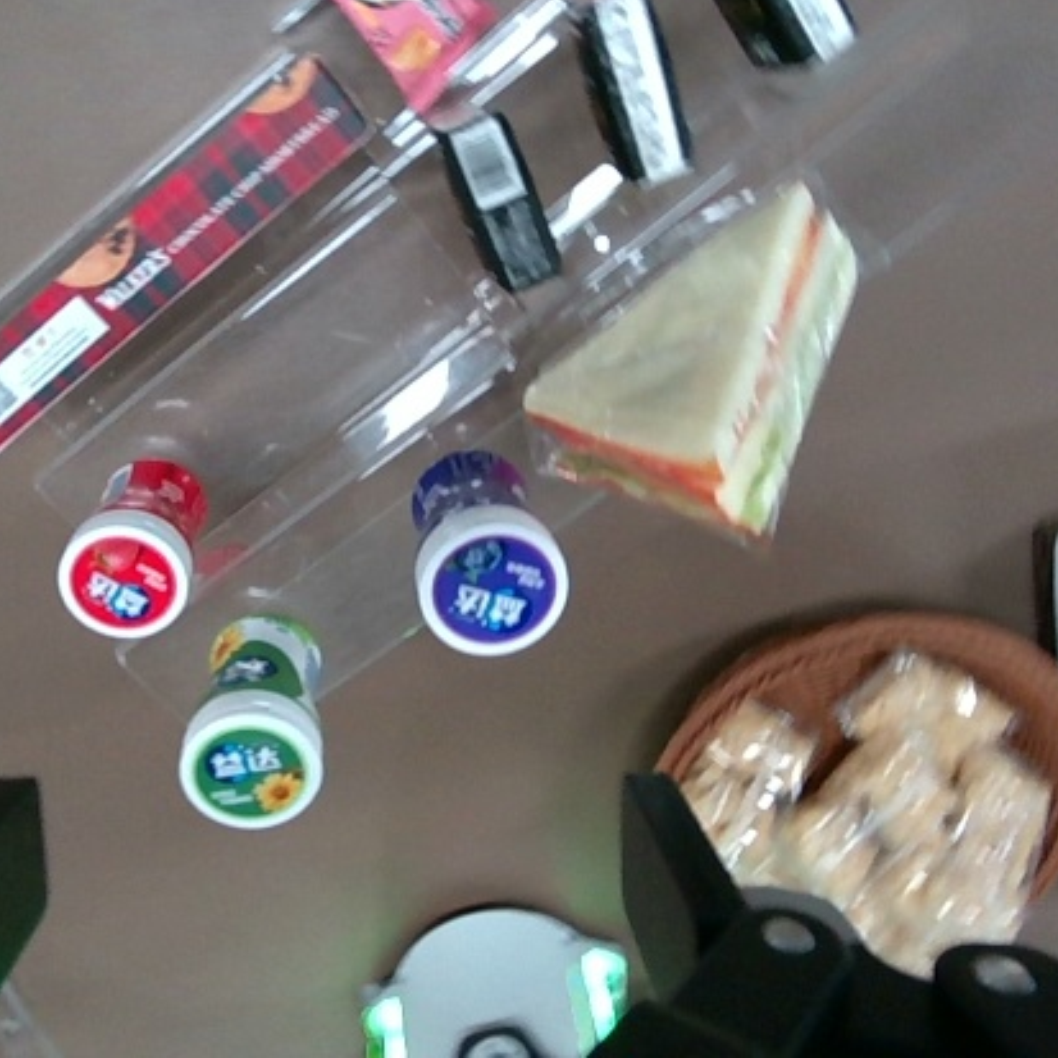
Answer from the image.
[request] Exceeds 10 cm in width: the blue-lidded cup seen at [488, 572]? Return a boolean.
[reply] false
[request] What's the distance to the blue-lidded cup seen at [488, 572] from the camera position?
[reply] 35.7 cm
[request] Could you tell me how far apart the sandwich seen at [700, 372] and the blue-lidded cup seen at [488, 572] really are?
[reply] 10.3 cm
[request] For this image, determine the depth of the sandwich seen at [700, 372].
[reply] 34.3 cm
